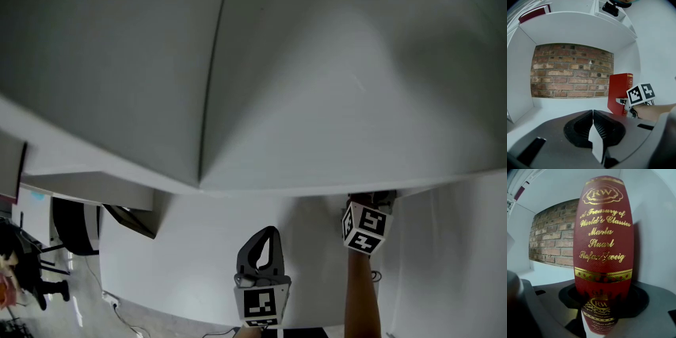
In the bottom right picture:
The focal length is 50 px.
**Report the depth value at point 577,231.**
6.7 centimeters

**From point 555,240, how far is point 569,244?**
13.1 centimeters

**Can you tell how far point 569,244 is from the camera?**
34.9 centimeters

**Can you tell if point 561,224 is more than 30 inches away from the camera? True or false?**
False

